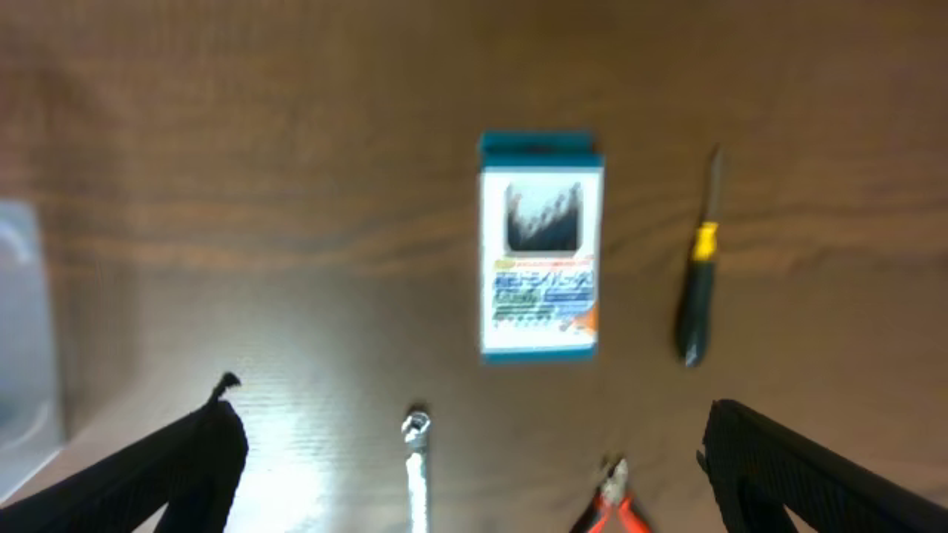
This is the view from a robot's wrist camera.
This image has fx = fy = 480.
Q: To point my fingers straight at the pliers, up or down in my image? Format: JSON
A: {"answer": "down"}
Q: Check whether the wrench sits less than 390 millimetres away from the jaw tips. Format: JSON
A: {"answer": true}
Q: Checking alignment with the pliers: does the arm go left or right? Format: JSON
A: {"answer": "right"}
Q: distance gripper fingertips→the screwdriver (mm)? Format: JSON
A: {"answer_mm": 287}
